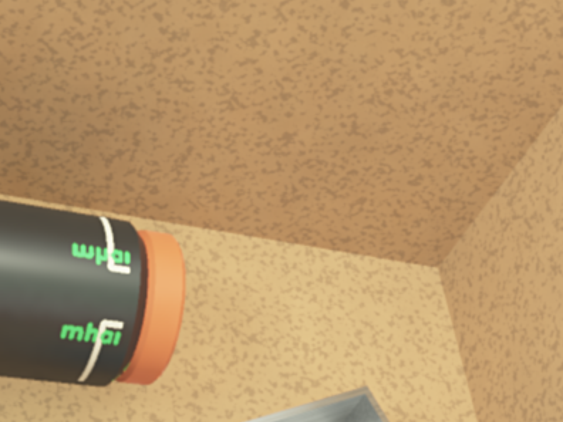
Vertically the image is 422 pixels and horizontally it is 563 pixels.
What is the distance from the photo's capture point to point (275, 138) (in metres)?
0.596

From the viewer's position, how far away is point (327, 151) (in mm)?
607

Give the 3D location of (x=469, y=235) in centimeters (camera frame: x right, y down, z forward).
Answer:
(9.5, 1.2, 66.1)

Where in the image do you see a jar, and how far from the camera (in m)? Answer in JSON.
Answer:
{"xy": [40, 293], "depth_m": 0.496}

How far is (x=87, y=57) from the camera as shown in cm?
54.7

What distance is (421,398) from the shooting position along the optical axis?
0.621 m

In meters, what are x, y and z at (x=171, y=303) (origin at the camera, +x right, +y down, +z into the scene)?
(-0.043, 0.036, 0.518)

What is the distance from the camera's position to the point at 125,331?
20.06 inches

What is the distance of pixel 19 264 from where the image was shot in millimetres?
495

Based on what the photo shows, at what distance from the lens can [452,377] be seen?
0.638 m

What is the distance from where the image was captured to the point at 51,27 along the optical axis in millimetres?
533

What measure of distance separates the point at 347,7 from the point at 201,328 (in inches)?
6.27
